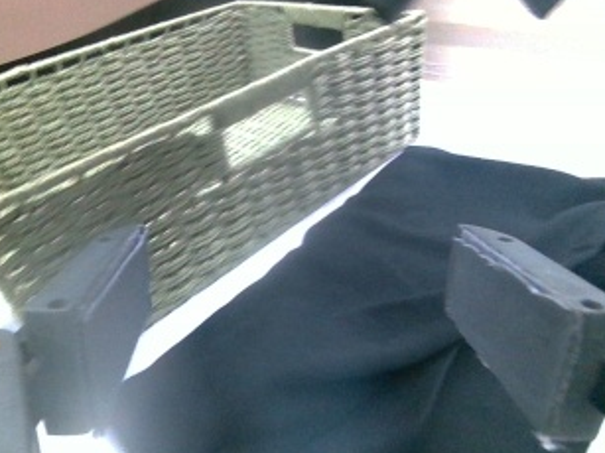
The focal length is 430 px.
(1) Estimate how far the spot at pixel (434, 365) lies from the spot at pixel (393, 233) in the physical scene. A rough figure will do.
Solution: 4 inches
(2) If I'm looking through this camera, how far away is the spot at pixel (83, 205)? A rough figure will do.
Solution: 8 inches
(3) The spot at pixel (408, 99) is how far from the camera? A rough figure will do.
Solution: 16 inches
(4) Give me the range from the camera to the spot at pixel (477, 388). A rough figure will do.
Solution: 9 inches
(5) Does the camera see the spot at pixel (381, 22) from a shorter distance than the spot at pixel (434, 365)? Answer yes or no.
Solution: No
